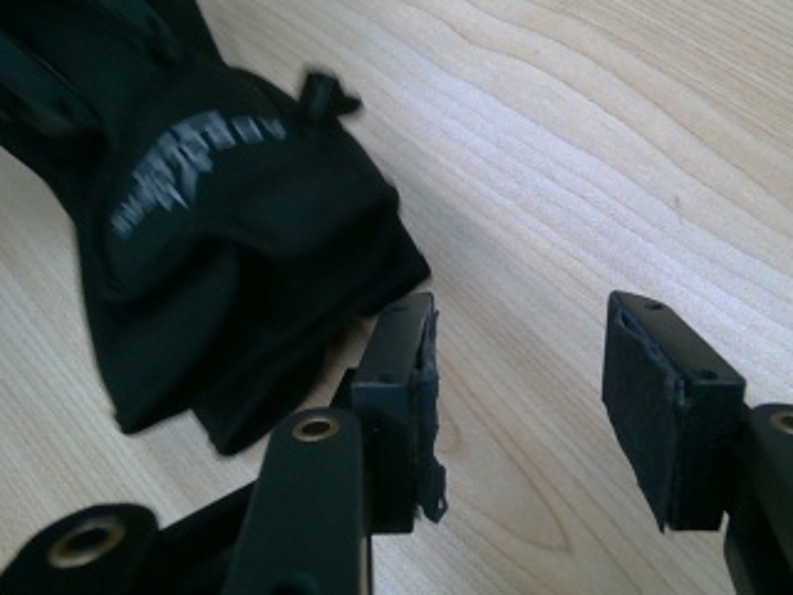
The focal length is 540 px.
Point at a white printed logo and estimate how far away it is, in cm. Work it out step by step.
Position in the image: (174, 164)
Edges: (109, 219), (249, 117)
Size in pixels = sqrt((249 - 109)^2 + (219 - 117)^2) = 173 px
True size: about 4.2 cm
Distance = focal length * true size / size in pixels = 540 * 4.2 / 173 = 13.1 cm
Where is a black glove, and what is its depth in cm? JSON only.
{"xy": [229, 202], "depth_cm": 12.2}
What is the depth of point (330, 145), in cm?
13.6
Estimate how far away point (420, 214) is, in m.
0.179
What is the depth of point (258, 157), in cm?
12.6
